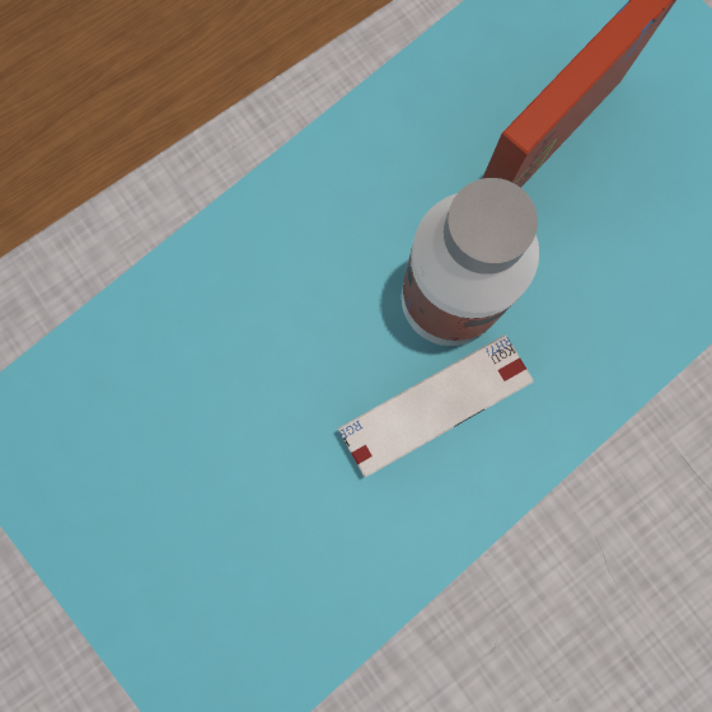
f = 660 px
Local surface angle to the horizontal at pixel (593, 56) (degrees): 0°
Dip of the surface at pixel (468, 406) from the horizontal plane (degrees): 0°
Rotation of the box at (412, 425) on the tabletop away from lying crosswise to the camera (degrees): 29°
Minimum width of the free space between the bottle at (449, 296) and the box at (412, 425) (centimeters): 0.6 cm
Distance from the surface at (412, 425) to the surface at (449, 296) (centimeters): 7.5 cm
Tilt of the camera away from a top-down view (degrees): 9°
